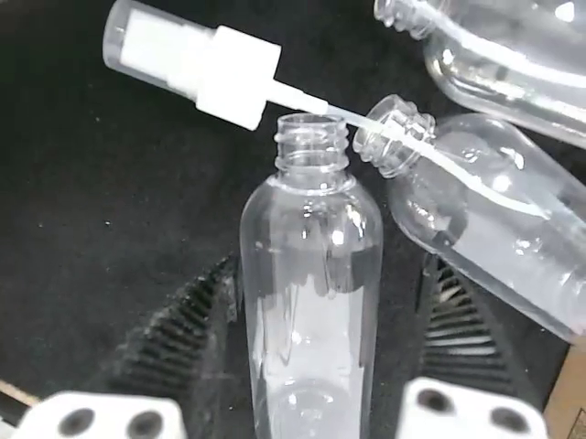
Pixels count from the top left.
estimated depth of the surface at (112, 143) = 13.1 cm
the surface at (344, 17) camera depth = 12.6 cm
depth to the surface at (195, 192) = 14.0 cm
